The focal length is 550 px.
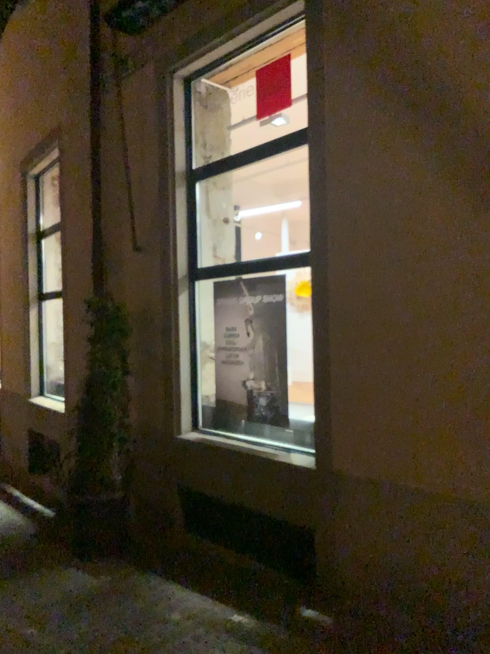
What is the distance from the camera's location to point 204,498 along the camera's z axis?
4.43m

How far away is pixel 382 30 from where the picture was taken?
3.09 metres

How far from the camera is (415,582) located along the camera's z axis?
296cm

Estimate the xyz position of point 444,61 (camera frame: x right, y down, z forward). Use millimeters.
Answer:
(1032, -1332, 2828)

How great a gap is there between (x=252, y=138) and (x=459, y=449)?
9.10 ft

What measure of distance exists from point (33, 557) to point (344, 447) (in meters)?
2.71

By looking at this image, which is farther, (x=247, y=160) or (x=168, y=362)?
(x=168, y=362)

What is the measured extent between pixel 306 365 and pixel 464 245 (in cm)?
141

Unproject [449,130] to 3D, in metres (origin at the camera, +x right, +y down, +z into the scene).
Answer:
(1.05, -0.97, 2.81)

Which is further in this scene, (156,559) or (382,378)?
(156,559)

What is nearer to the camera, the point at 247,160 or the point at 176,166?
the point at 247,160

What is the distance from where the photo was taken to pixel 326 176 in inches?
133

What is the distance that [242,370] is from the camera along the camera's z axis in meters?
4.32

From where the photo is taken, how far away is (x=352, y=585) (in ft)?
10.7

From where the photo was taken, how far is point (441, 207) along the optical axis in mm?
2834

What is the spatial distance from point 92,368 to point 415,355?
2.78m

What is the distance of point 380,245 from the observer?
3.12 meters

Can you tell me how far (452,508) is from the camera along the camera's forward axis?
2809 mm

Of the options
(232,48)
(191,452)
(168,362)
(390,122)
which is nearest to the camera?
(390,122)

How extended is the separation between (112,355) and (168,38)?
276cm

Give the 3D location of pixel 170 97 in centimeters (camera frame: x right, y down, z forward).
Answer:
(-63, -192, 472)

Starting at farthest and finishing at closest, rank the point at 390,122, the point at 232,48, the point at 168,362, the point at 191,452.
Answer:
1. the point at 168,362
2. the point at 191,452
3. the point at 232,48
4. the point at 390,122

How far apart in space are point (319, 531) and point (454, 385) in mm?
1329
